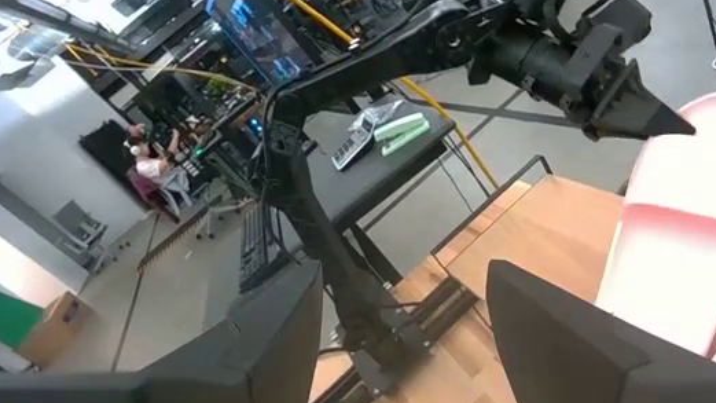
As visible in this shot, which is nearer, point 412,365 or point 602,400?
point 602,400

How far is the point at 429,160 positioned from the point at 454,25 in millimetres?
551

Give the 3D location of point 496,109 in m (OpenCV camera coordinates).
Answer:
(1.014, -0.673, 3.221)

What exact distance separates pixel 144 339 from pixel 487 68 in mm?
4058

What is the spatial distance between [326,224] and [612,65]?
0.38 meters

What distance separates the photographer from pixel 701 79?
2.09m

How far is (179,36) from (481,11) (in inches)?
211.02

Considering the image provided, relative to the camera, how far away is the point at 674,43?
2.44m

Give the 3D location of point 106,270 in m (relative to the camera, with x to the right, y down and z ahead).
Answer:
(-3.469, 0.947, 6.205)

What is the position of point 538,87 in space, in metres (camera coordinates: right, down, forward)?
(0.173, -0.110, 0.423)

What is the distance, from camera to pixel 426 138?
961 mm

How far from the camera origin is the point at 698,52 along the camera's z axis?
2.24 meters

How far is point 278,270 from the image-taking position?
1.09m

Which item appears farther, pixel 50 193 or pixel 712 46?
pixel 50 193

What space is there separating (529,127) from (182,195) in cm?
390.0

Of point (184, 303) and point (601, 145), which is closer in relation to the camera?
point (601, 145)

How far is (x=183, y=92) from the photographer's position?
503.9 cm

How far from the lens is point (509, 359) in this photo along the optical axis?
0.09 meters

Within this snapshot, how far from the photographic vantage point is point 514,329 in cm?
9.0

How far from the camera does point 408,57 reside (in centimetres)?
45.5

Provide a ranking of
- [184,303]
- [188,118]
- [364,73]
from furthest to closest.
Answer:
1. [188,118]
2. [184,303]
3. [364,73]

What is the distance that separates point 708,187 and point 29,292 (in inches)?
262.24

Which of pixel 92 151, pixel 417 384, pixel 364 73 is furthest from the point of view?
pixel 92 151
